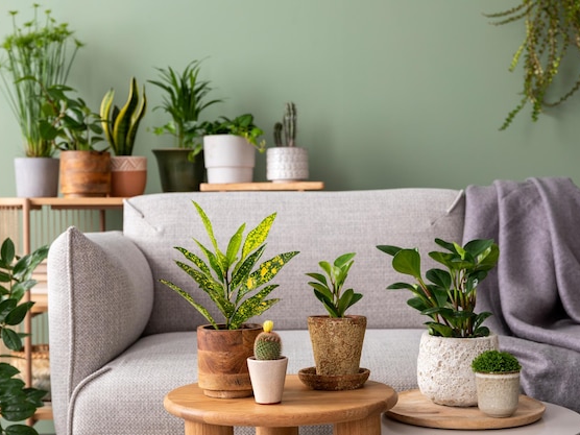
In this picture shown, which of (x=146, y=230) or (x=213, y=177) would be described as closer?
(x=146, y=230)

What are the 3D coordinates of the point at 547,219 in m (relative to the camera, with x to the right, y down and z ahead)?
(0.76, 0.01, 2.50)

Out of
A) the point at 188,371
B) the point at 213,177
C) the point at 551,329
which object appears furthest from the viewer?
the point at 213,177

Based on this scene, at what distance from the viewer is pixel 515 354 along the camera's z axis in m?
1.99

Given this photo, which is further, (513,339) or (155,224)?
(155,224)

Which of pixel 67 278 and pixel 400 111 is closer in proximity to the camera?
pixel 67 278

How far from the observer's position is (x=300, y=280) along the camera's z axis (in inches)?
96.5

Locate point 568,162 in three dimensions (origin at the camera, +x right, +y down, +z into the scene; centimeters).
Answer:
(106, -21, 322)

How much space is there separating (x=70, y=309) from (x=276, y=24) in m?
1.65

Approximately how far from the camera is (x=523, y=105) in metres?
3.20

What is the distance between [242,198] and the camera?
2569 mm

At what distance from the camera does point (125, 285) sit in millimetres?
2092

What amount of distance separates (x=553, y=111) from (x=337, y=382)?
83.2 inches

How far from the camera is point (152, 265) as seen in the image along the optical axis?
8.09 ft

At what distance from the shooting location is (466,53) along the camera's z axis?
127 inches

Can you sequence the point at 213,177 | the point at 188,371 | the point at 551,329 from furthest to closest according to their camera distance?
the point at 213,177 > the point at 551,329 > the point at 188,371

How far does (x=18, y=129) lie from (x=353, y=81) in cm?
128

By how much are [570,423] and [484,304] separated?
3.03 ft

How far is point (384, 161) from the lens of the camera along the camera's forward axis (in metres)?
3.23

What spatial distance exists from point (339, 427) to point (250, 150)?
1.74 meters

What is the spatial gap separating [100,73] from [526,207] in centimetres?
166

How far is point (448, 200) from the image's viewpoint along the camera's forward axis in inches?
102

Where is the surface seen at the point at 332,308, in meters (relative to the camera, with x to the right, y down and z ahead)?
(0.08, 0.16, 1.50)
